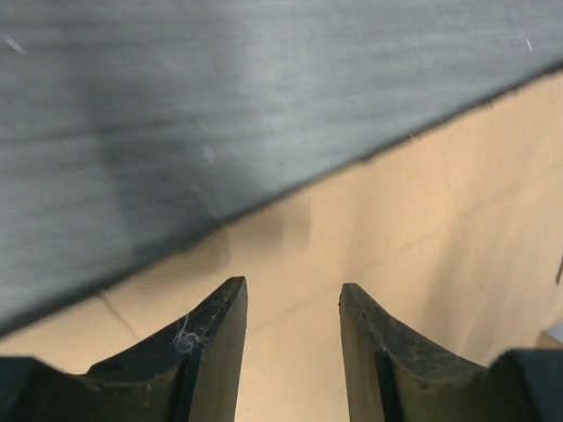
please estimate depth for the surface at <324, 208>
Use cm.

16.7 centimeters

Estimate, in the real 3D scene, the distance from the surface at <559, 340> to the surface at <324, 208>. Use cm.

32.4 centimeters

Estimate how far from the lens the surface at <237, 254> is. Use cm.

16.0 centimeters

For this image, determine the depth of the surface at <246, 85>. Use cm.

12.8 centimeters

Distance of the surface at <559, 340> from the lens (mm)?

362 millimeters

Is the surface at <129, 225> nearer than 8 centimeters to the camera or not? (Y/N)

N

